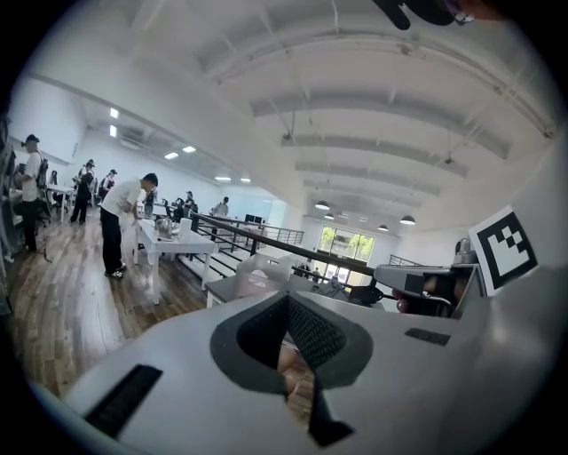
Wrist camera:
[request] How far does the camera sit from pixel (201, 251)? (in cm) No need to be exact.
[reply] Looking through the camera, pixel (201, 251) is about 148 cm away.
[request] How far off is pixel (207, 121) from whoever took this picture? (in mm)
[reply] Pixel (207, 121) appears at a camera distance of 1757 mm.
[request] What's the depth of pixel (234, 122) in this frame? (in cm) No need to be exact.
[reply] From the lens, pixel (234, 122) is about 225 cm away.
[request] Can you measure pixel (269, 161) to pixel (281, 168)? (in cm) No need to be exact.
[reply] Measured point to point, pixel (269, 161) and pixel (281, 168) are 79 cm apart.
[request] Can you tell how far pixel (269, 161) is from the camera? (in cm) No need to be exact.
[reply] In camera coordinates, pixel (269, 161) has a depth of 369 cm.
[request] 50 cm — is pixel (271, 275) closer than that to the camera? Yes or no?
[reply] No
